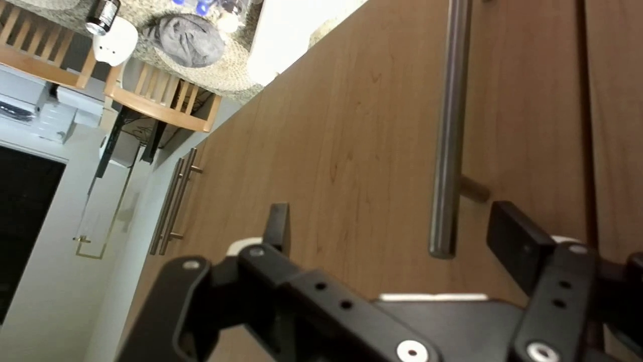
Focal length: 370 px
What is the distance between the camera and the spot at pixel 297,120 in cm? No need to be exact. 40 cm
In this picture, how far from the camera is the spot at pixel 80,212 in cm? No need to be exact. 362 cm
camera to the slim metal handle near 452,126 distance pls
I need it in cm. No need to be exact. 18 cm
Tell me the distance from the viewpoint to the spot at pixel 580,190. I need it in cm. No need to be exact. 15 cm
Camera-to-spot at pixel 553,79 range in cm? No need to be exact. 17 cm
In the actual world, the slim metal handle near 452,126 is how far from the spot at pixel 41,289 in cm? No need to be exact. 426 cm
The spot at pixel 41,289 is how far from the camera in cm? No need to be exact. 336 cm
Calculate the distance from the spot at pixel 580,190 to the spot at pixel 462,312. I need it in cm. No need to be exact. 9 cm
